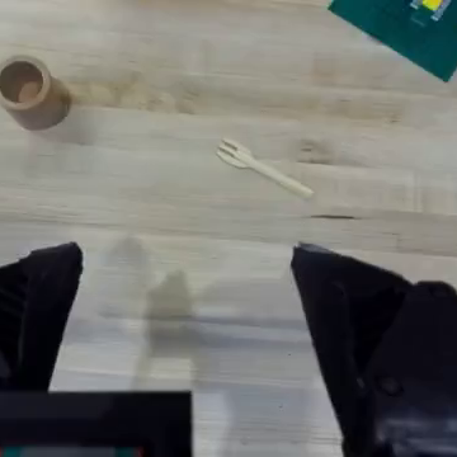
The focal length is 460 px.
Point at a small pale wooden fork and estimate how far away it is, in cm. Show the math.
Pixel: (231, 152)
Opposite edges: (219, 145), (308, 196)
Apparent size = √((308 − 219)² + (196 − 145)²) = 103 px
True size ≈ 11.1 cm
Distance from the camera = focal length × true size ÷ apparent size = 460 × 11.1 ÷ 103 = 49.6 cm
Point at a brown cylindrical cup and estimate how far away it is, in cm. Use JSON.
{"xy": [31, 94], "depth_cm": 48.6}
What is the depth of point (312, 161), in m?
0.508
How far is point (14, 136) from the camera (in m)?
0.503
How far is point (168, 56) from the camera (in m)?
0.523
